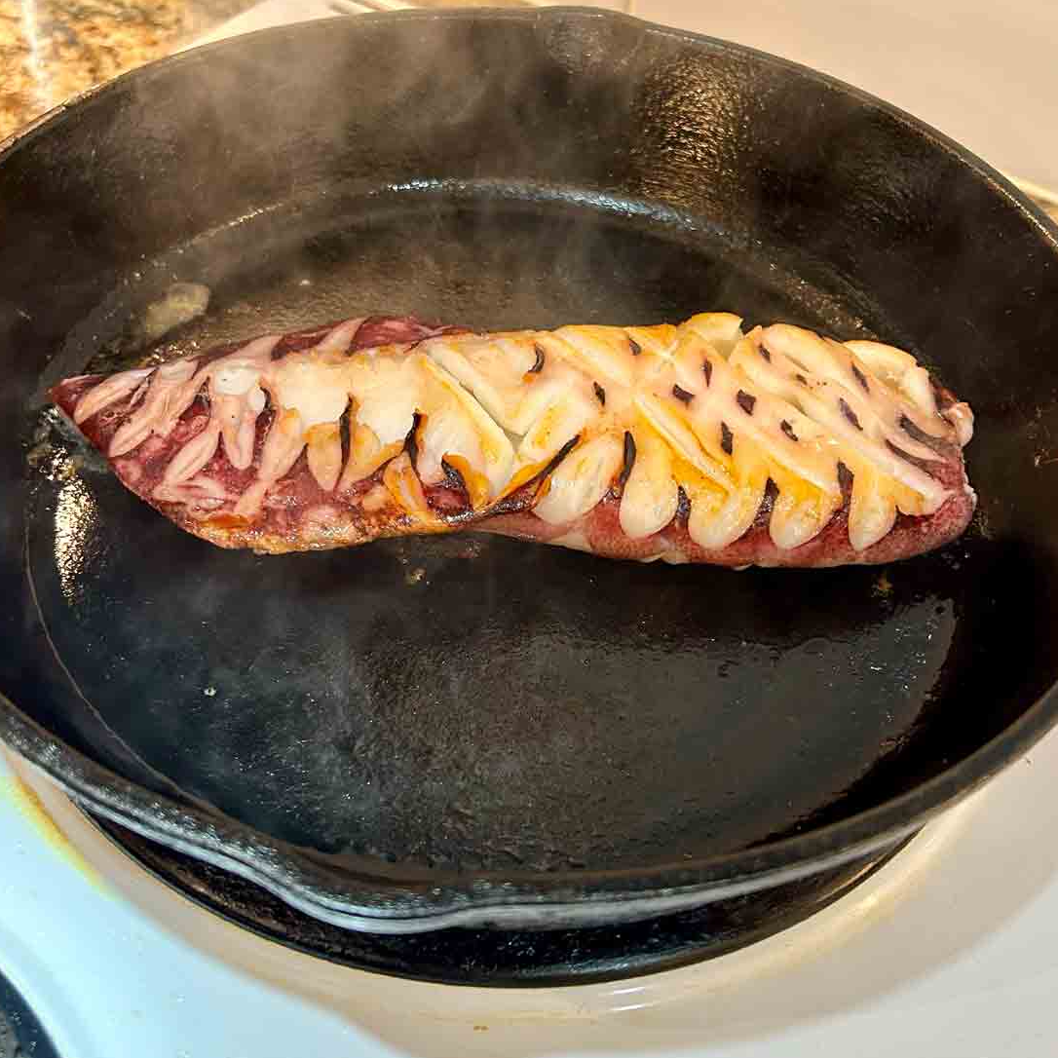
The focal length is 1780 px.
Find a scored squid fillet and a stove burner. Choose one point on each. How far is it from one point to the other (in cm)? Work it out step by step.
Scored squid fillet: at (544, 438), depth ≈ 47.9 cm
Stove burner: at (504, 945), depth ≈ 42.6 cm
Gap across the image ≈ 12.2 cm
Depth gap = 47.9 - 42.6 = 5.3 cm
Total distance = √(gap across the image² + depth gap²) = √(12.2² + 5.3²) = 13.3 cm
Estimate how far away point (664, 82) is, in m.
0.572
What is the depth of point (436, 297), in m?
0.558
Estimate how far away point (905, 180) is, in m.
0.543
